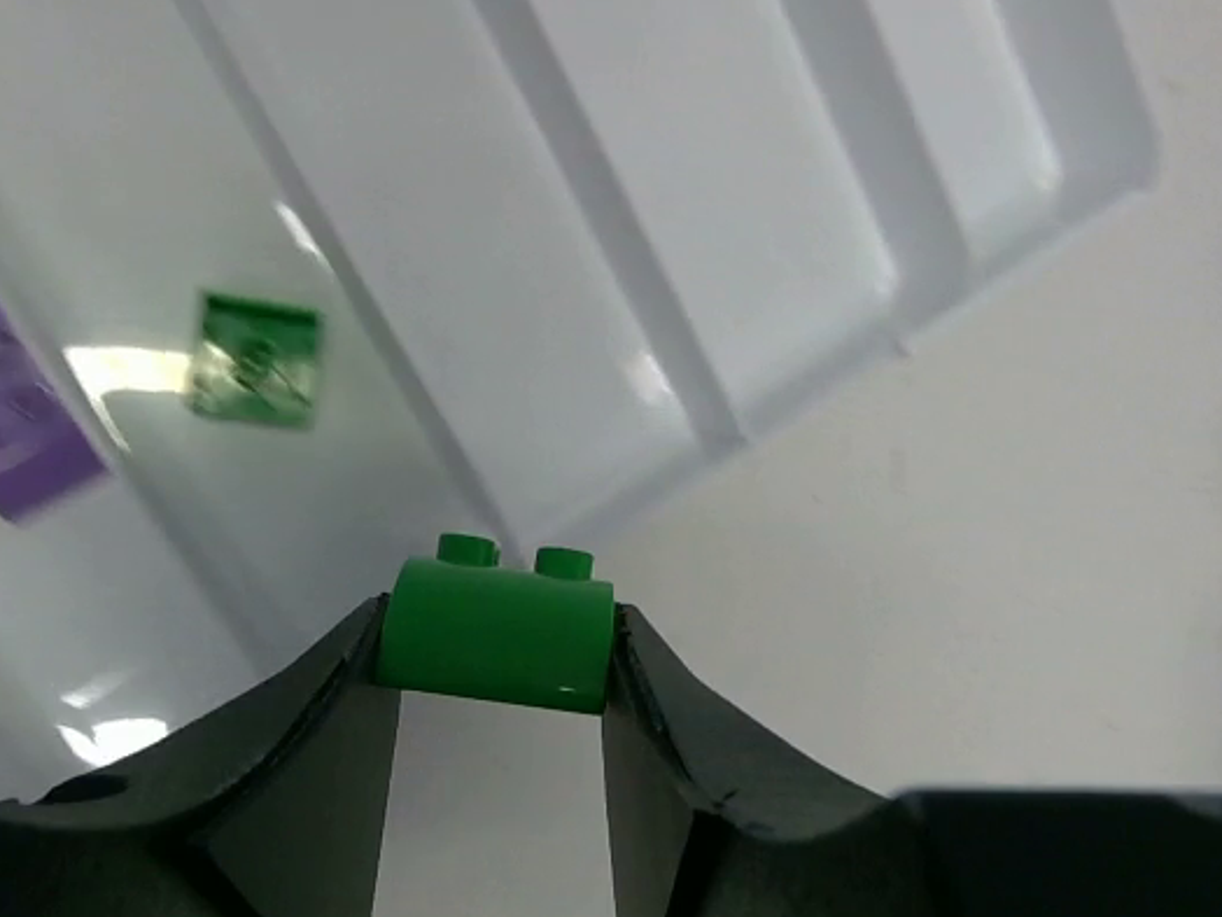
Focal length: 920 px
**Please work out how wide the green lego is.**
approximately 0.8 inches

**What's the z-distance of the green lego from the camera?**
approximately 5.1 inches

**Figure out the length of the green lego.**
approximately 1.3 inches

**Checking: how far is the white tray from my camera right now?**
approximately 12.7 inches

